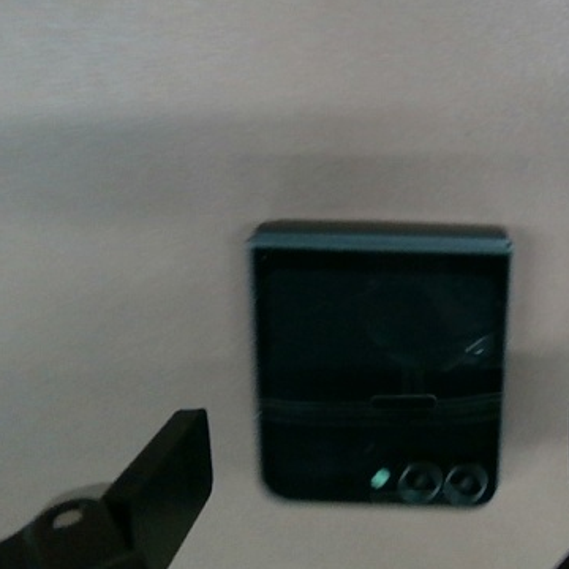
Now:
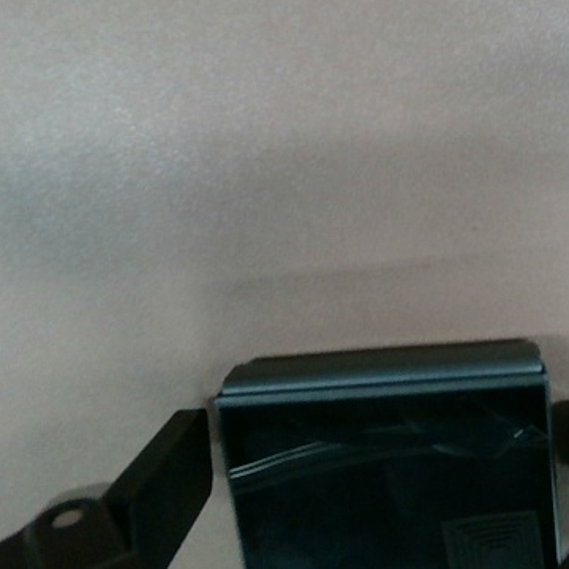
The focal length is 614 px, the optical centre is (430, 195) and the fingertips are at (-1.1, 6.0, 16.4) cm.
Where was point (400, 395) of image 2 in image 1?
[395, 251]
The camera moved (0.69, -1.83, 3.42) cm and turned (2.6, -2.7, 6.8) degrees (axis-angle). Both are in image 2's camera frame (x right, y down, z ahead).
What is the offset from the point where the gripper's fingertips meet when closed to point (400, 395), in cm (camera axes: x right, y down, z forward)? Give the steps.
Match in image 1: (395, 251)
Lens distortion: small
Corrected for the turn = (395, 251) rotated by (-2.6, 2.7, -6.8) degrees = (432, 281)
Disparity in y = 281 − 395 = -114 px
Pixels from centre = 281 − 195 = 86 px
Depth = (focal length × move down − pixels from centre × move ahead) ÷ disparity = (614 × (-1.83) − 86 × 3.42) ÷ (-114) = (-1123.62 − 294.12) ÷ (-114) = -1417.74 ÷ (-114) = 12.4 cm
Right of the camera = (x − centre x) × depth ÷ focal length = (400 − 430) × 12.4 ÷ 614 = -0.6 cm
Down from the camera = (y − centre y) × depth ÷ focal length = (395 − 195) × 12.4 ÷ 614 = 4.0 cm
Offset = (right, down, depth) − fingertips = (-0.6, 4.0, 12.4) − (-1.1, 6.0, 16.4) = (0.5, -2.0, -4.0) cm
Between the fingers? no
